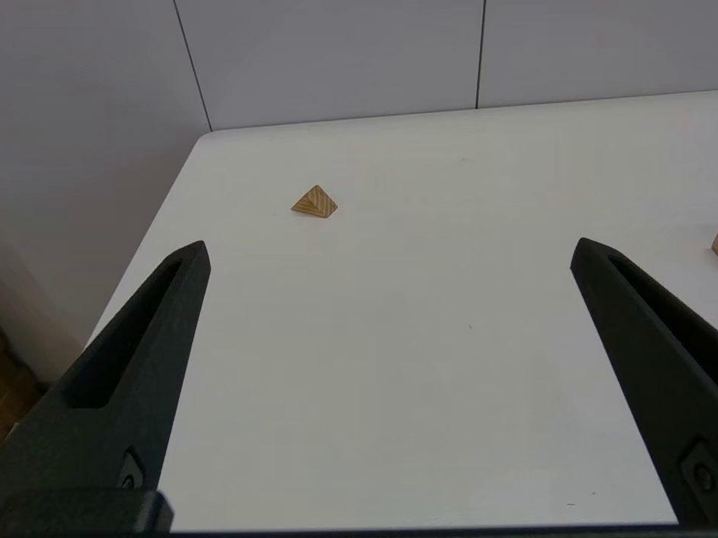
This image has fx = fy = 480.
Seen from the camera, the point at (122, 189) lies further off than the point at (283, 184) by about 21.4 cm.
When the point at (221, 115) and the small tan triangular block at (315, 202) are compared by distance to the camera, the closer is the small tan triangular block at (315, 202).
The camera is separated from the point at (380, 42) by 66.3 cm.
